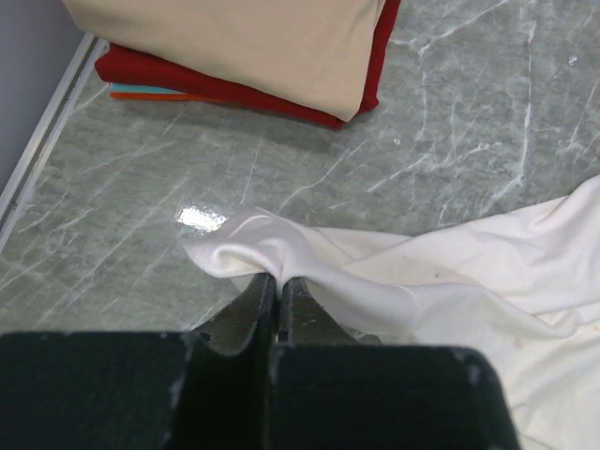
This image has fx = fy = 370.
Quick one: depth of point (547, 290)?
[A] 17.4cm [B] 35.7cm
[B]
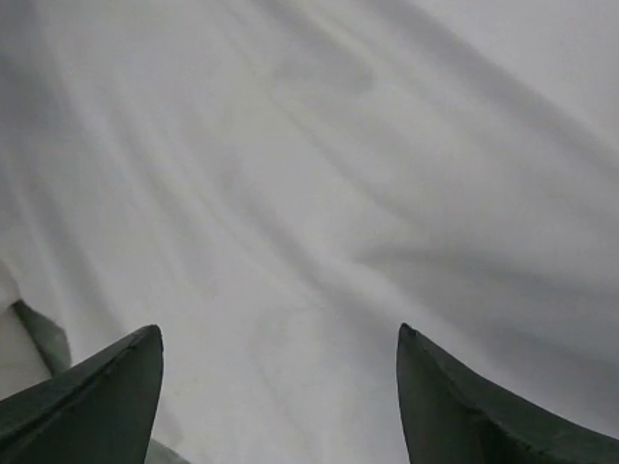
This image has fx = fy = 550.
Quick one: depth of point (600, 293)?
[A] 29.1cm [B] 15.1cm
[B]
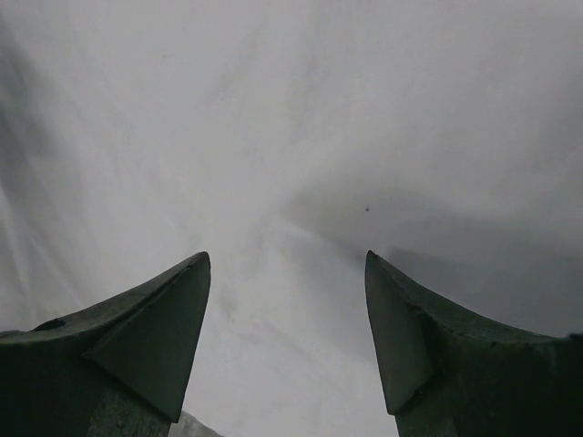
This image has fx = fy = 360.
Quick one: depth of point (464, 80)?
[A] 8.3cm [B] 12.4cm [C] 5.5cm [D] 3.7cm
[B]
